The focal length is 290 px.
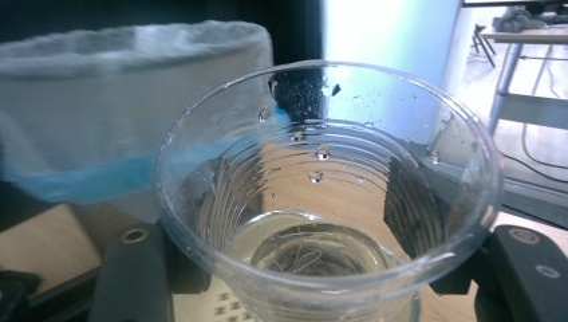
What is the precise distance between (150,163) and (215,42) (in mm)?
181

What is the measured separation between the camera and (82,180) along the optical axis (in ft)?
0.62

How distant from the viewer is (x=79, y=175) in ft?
0.62

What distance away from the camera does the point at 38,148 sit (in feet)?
0.60

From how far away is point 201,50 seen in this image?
0.19 m

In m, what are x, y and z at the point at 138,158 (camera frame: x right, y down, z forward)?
(-0.097, -0.001, 0.195)

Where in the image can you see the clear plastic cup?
[328,195]

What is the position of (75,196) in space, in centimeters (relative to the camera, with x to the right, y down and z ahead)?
(-13.7, 2.4, 19.1)

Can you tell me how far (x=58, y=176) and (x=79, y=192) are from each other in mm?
17

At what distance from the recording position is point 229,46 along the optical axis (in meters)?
0.21

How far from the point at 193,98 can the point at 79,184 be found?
93mm

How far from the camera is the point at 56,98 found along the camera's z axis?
0.17 meters

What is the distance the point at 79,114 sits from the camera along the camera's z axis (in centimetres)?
17.5

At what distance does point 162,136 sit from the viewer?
0.20 metres
